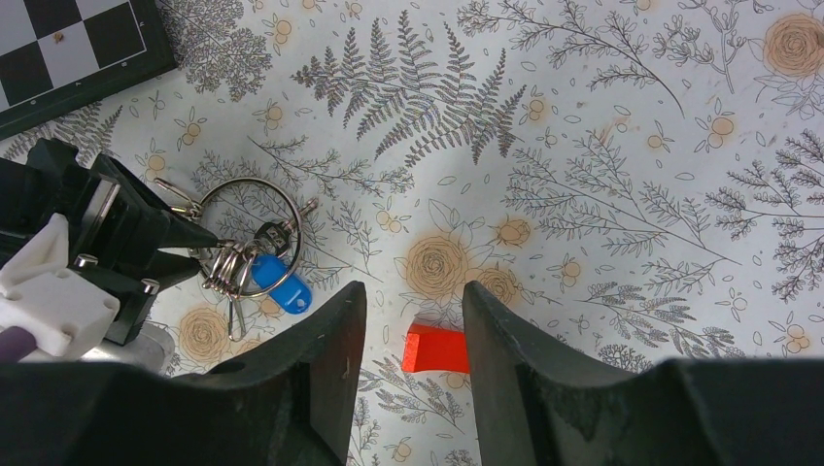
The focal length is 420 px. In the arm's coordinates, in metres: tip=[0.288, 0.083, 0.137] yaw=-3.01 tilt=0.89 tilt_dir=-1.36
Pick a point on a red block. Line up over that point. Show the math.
Red block: at (438, 349)
Going straight down, the gripper lands at: (436, 268)
Gap right in the image: about 0.002 m
Gap up in the image: about -0.052 m
Image right, in the arm's axes = (cos(yaw), sin(yaw)) = (cos(-3.01), sin(-3.01)) = (-0.991, -0.131)
Image up, in the arm's axes = (-sin(yaw), cos(yaw)) = (0.131, -0.991)
Move = gap right * image right + gap up * image up = 0.002 * (-0.991, -0.131) + (-0.052) * (0.131, -0.991) = (-0.009, 0.051) m
New position = tip + move = (0.288, 0.083) + (-0.009, 0.051) = (0.279, 0.134) m
Length of the move = sqrt((-0.009)^2 + 0.051^2) = 0.052 m
Lined up before the move (within 0.02 m)? 0.052 >= 0.02, so no
